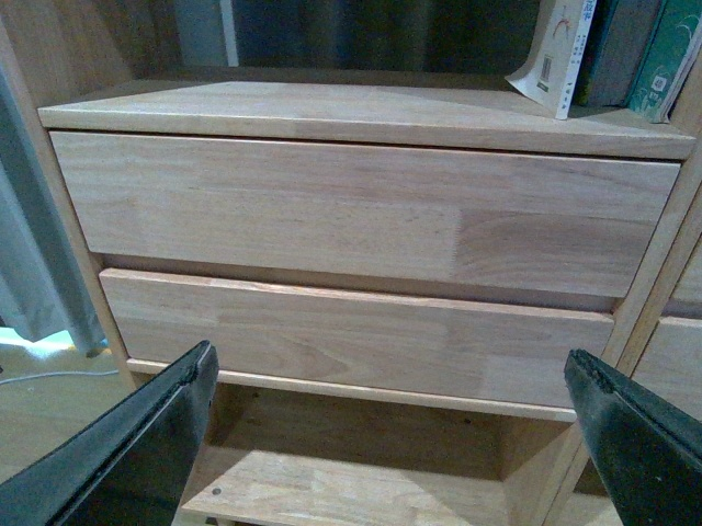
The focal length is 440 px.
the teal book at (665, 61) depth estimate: 36.3 cm
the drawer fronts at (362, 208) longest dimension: 54.8 cm
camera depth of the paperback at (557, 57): 38.2 cm
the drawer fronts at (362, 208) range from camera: 39.8 cm
